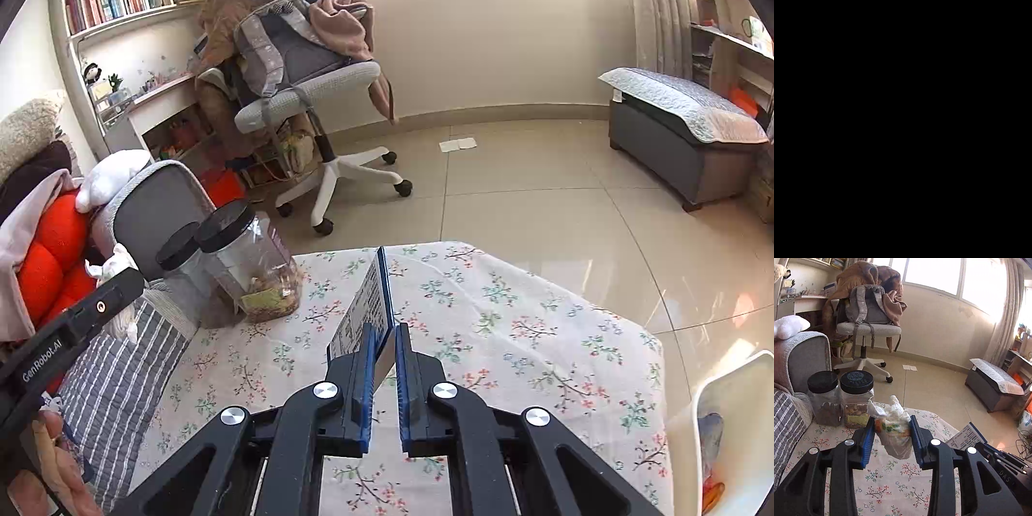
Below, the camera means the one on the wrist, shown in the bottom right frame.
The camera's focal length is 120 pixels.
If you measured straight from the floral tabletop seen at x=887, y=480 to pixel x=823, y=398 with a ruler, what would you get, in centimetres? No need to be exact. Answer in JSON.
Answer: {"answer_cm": 27}
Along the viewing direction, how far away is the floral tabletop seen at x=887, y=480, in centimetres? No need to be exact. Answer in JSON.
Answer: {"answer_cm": 24}
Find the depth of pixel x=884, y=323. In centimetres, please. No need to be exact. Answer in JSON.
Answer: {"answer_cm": 84}
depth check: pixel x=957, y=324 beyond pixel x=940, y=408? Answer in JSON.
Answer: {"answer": true}
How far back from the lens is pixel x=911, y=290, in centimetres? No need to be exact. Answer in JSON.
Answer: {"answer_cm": 122}
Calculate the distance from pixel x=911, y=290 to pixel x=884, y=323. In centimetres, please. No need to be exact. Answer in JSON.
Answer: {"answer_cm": 90}
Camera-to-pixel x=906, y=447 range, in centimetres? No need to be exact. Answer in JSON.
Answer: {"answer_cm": 10}
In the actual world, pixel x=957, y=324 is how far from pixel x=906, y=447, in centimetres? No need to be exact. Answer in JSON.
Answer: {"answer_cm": 178}
